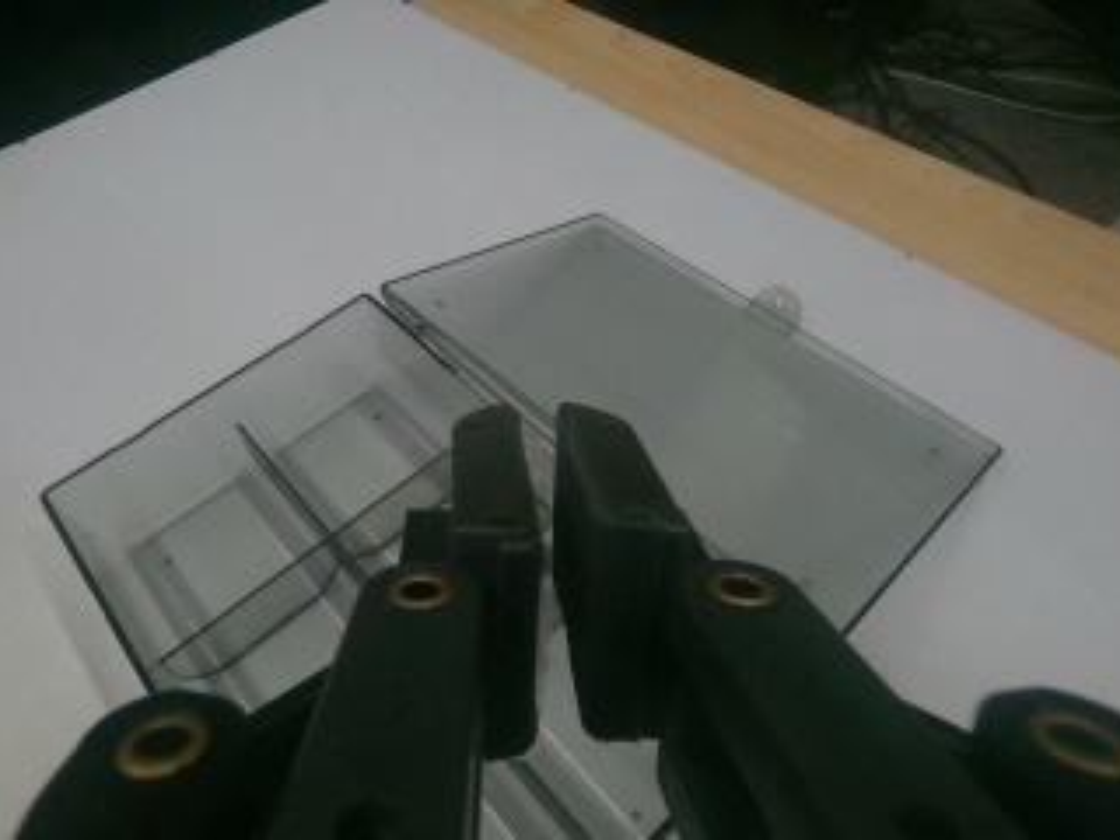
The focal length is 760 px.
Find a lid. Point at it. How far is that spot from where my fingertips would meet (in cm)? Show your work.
Where the fingertips would meet: at (513, 478), depth ~ 11.2 cm
Lid: at (817, 463), depth ~ 25.8 cm
Ahead = object depth - fingertip depth = 25.8 - 11.2 = 14.6 cm
Right of the fingertips ~ 11.5 cm
Down from the fingertips ~ 0.6 cm
Straight-line distance = sqrt(ahead**2 + right**2 + down**2) = sqrt(14.6**2 + 11.5**2 + 0.6**2) = 18.6 cm
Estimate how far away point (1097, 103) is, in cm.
147.0
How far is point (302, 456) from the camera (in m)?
0.281
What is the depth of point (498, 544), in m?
0.075
